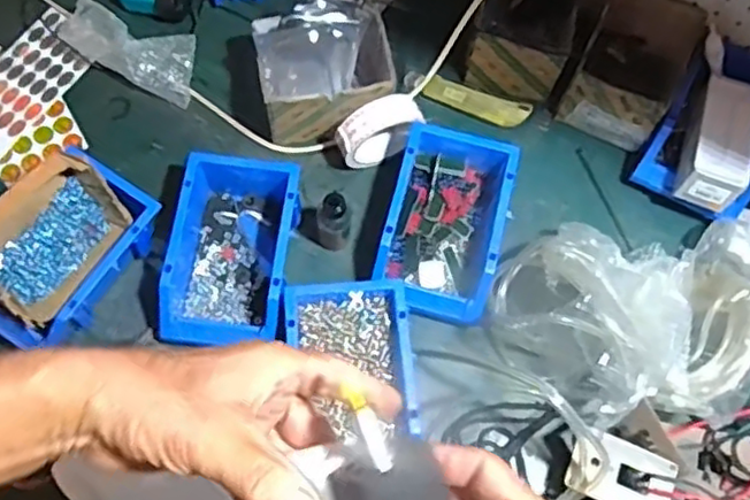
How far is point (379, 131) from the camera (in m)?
0.763
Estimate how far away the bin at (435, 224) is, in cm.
74.7
